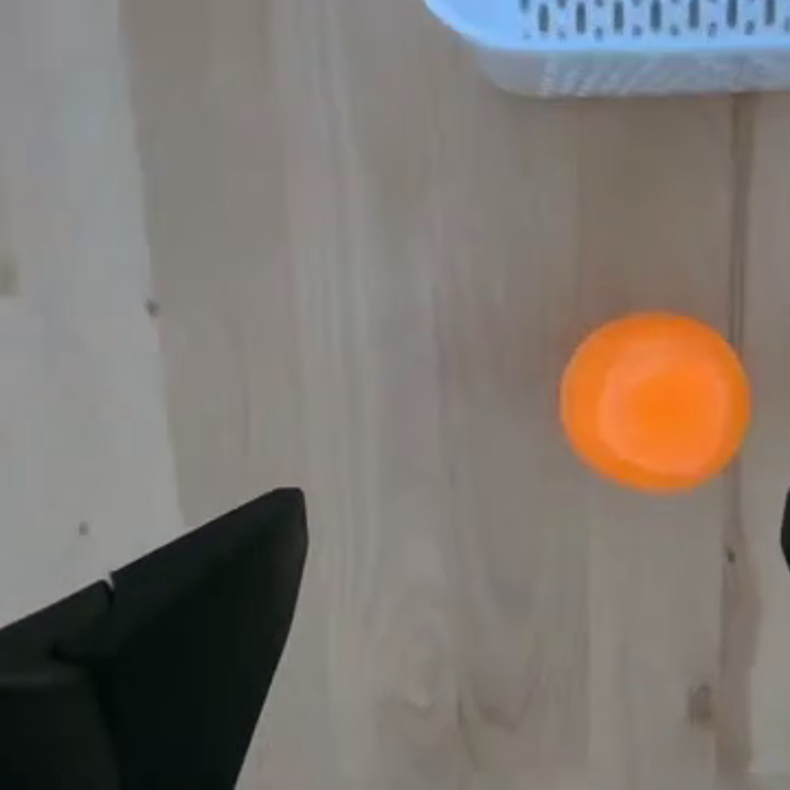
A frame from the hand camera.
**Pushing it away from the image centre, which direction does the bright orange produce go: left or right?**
right

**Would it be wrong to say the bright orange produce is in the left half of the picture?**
yes

